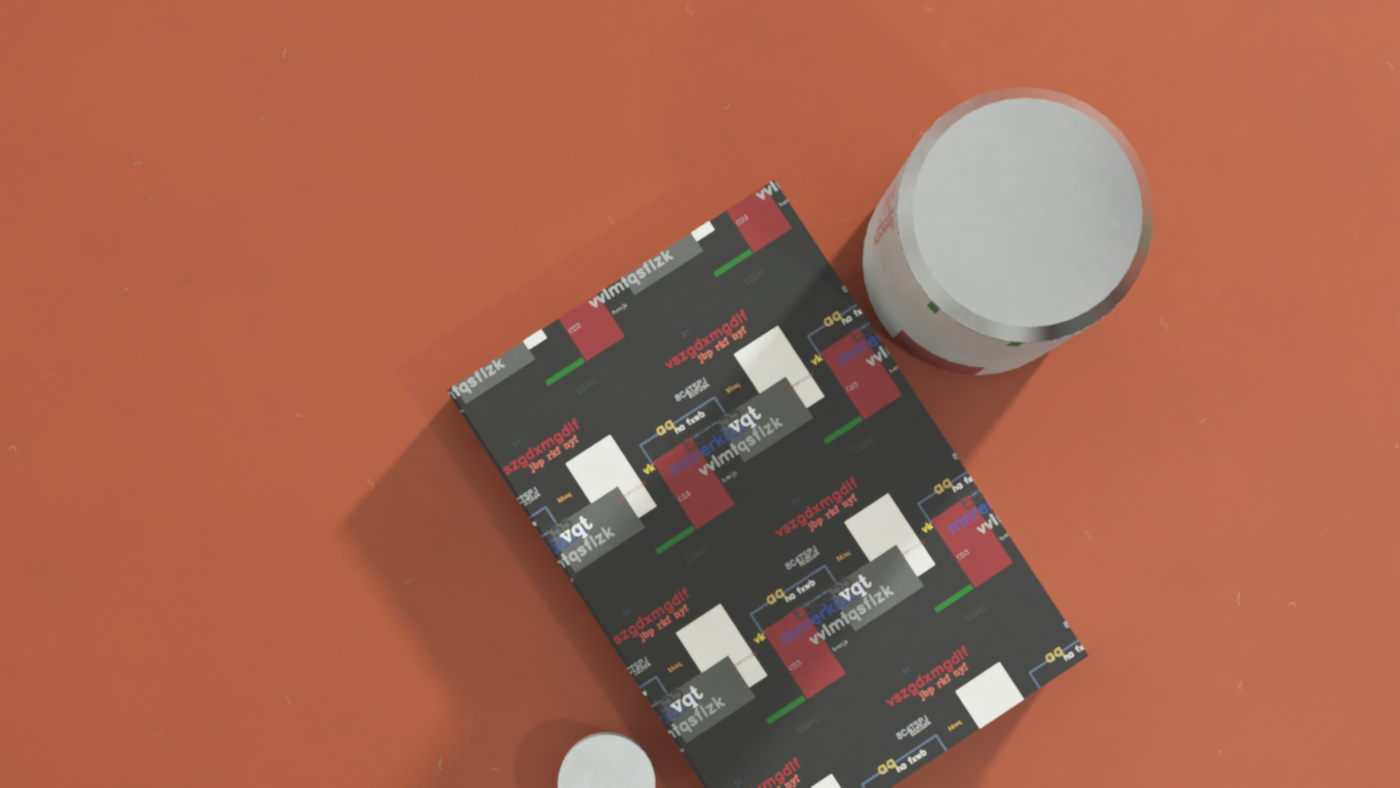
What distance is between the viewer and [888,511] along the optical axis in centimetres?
82.2

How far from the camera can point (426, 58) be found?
0.854 m

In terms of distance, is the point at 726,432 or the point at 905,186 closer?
the point at 905,186

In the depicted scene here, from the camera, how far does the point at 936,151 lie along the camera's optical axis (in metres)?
0.746

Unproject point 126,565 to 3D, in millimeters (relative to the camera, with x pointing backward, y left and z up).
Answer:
(-837, 184, -55)

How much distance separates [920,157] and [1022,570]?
0.490 ft

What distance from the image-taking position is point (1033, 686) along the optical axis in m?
0.819

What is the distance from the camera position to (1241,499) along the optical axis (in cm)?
85.1

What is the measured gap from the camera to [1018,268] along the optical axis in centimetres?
74.4

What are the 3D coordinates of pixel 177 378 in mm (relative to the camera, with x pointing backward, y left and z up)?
(-843, 169, 5)

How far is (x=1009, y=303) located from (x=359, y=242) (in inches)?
8.91

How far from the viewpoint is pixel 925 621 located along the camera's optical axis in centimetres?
82.0

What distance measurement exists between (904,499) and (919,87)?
13.9cm

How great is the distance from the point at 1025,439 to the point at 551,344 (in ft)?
0.519

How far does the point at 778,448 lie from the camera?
82.3cm
